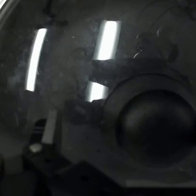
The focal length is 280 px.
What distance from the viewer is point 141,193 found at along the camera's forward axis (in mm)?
93

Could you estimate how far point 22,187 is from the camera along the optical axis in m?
0.112

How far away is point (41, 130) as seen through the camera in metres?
0.136

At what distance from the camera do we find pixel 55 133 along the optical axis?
0.130 metres

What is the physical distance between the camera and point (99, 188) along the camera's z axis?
0.088 m

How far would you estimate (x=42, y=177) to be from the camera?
0.338 ft

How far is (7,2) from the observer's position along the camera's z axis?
0.636 ft

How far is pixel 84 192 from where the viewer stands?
8.6cm

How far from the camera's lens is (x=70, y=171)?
0.095 meters
